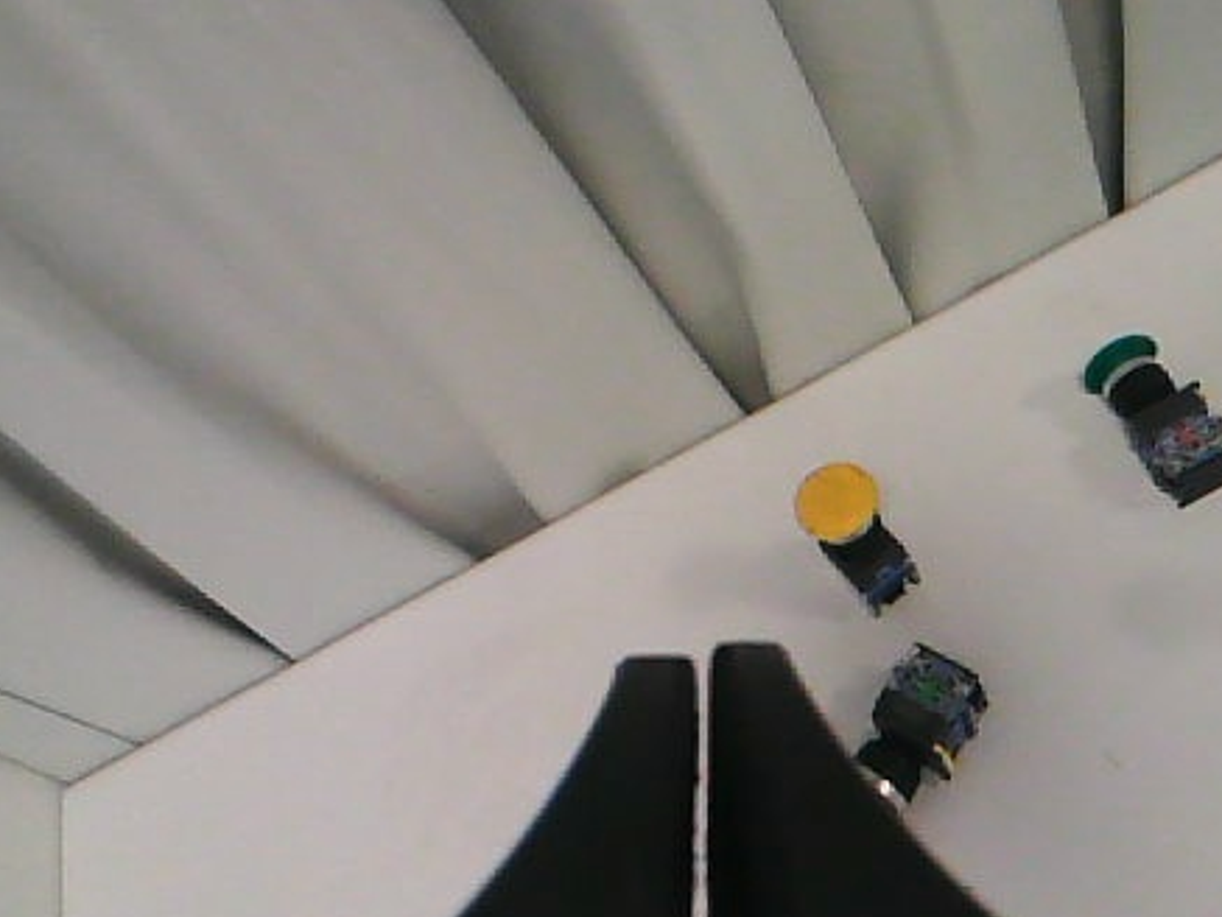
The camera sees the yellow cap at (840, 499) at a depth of 23.9 inches.
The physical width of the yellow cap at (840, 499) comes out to 1.4 inches.
